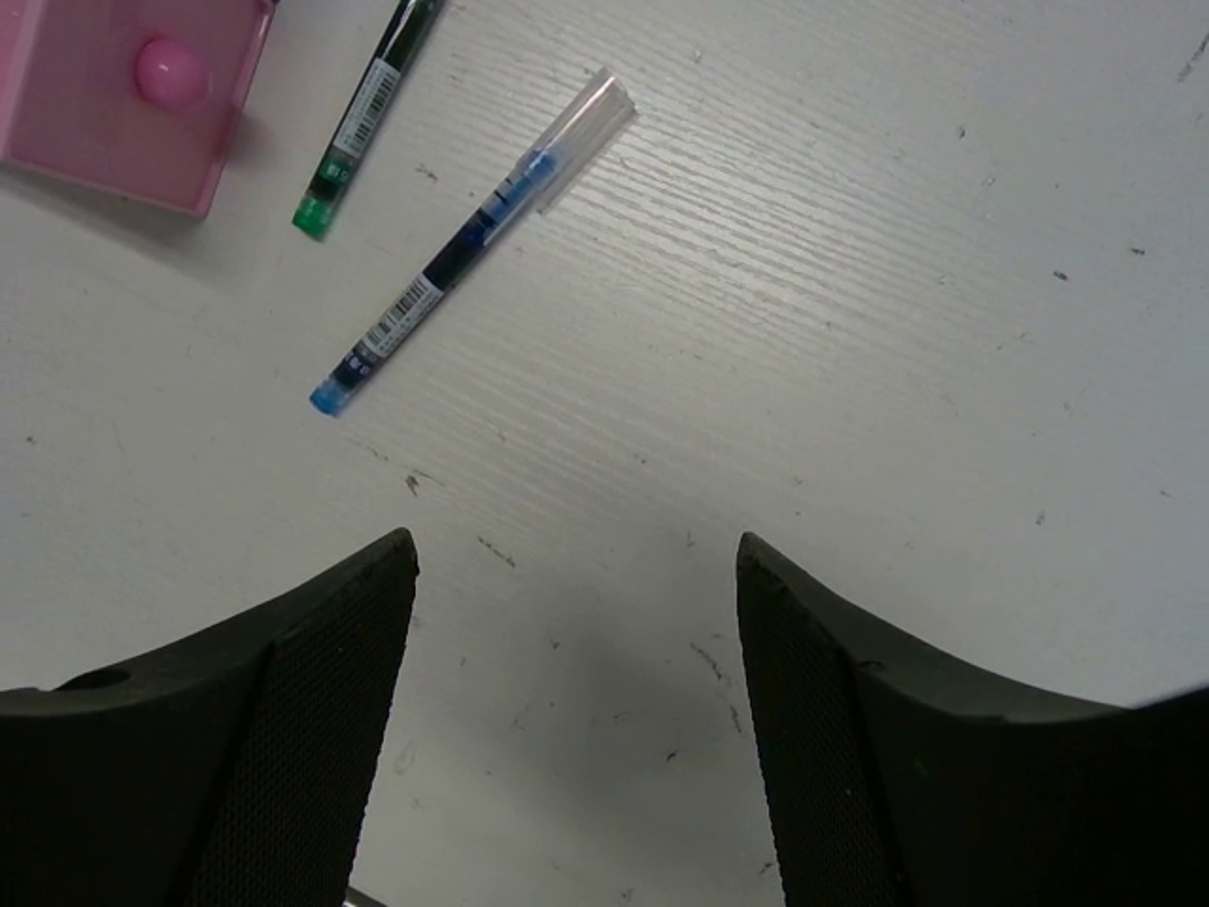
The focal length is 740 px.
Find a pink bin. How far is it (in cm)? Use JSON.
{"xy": [123, 93], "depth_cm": 20.1}
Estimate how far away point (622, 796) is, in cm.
25.8
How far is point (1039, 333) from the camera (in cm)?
22.2
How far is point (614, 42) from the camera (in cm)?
22.7
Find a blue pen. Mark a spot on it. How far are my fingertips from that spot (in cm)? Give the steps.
Where the fingertips would meet: at (573, 547), depth ≈ 14.9 cm
Blue pen: at (601, 108), depth ≈ 23.0 cm
Ahead = object depth - fingertip depth = 23.0 - 14.9 = 8.1 cm
Right of the fingertips ≈ 0.5 cm
Down from the fingertips ≈ -12.8 cm
Straight-line distance = √(ahead² + right² + down²) = √(8.1² + 0.5² + (-12.8)²) = 15.2 cm
